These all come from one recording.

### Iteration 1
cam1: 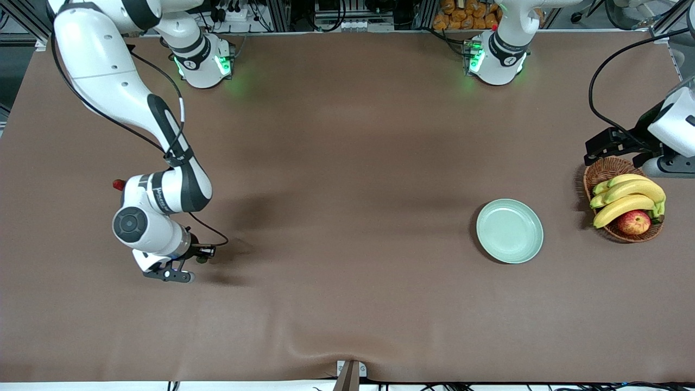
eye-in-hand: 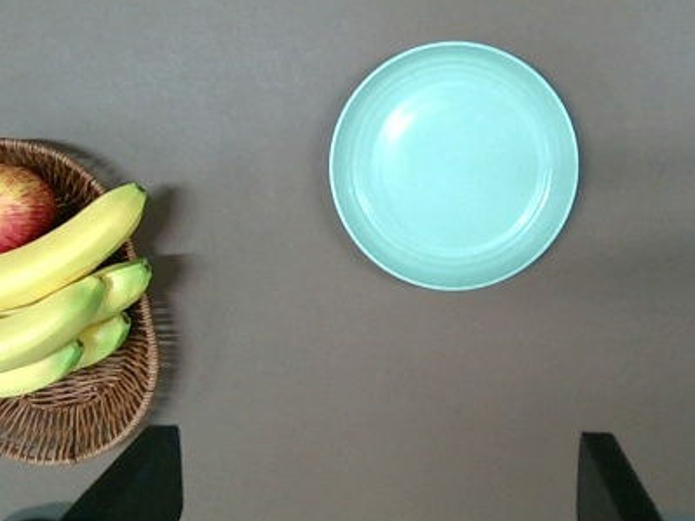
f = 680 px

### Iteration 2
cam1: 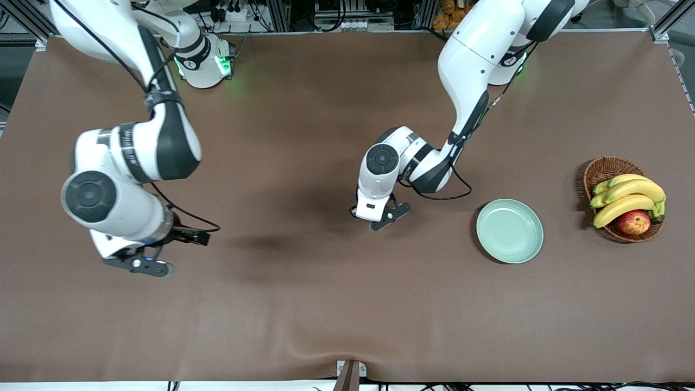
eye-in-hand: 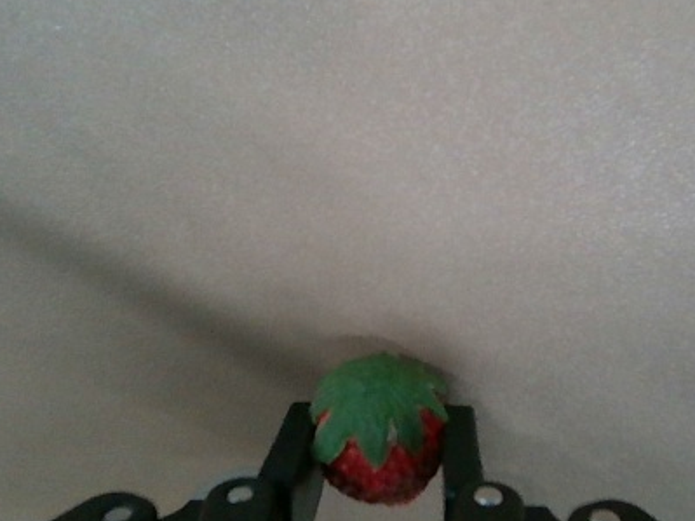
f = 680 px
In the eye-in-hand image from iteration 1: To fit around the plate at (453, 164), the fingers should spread twenty centimetres.
